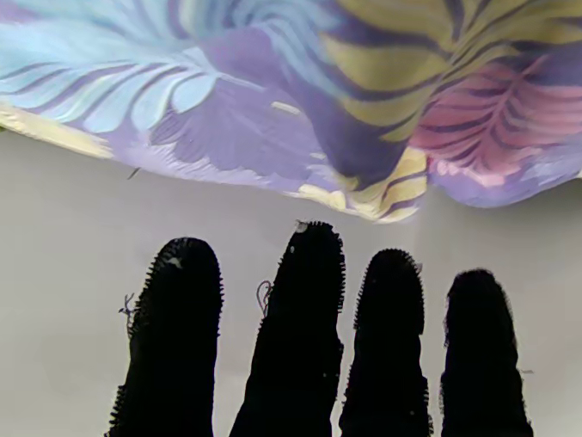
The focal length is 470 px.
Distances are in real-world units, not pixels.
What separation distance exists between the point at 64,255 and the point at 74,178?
7.5 centimetres

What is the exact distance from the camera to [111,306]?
1.433 feet

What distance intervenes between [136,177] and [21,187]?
10.3 centimetres

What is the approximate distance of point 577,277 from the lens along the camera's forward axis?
47.2 cm

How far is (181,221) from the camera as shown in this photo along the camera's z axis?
0.461 metres

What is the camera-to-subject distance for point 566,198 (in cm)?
50.2

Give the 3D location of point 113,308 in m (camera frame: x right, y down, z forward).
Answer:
(-0.150, 0.077, 0.436)

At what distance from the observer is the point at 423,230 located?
1.566ft

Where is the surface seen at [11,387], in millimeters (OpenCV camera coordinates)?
(-222, 136, 419)

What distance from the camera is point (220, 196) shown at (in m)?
0.469

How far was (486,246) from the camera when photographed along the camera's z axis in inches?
18.85

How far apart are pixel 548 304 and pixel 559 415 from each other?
0.110m

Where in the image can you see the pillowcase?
(251, 51)

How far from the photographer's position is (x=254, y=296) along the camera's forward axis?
17.20 inches

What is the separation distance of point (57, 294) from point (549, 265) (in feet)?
1.581
